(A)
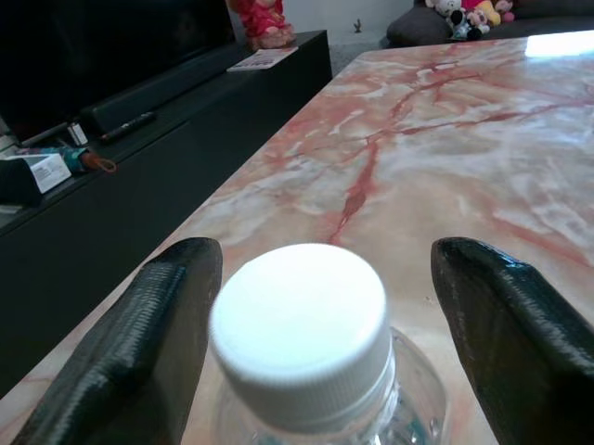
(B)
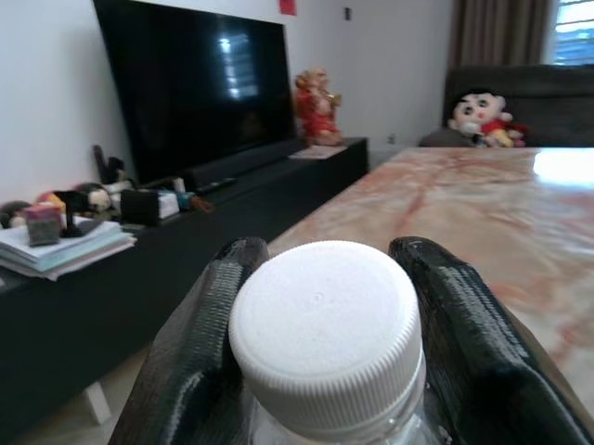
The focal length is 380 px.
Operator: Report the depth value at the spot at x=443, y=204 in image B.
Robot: 0.572 m
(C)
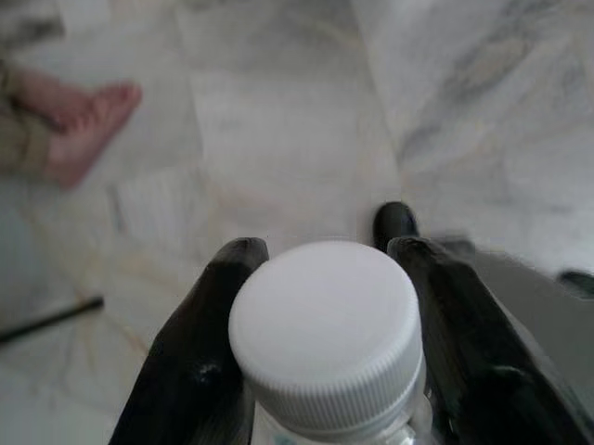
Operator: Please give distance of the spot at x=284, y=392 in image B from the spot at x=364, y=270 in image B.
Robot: 0.026 m
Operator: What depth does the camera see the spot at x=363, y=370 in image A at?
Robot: 0.061 m
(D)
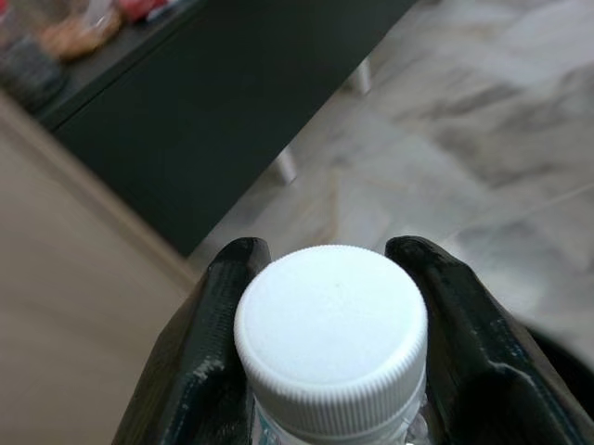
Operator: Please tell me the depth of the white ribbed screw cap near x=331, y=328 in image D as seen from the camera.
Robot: 0.058 m
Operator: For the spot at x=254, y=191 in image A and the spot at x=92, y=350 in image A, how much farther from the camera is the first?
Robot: 0.305 m
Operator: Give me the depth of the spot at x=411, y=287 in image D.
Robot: 0.063 m
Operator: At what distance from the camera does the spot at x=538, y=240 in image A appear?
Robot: 0.240 m
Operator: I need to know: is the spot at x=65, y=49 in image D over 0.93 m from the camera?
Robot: No
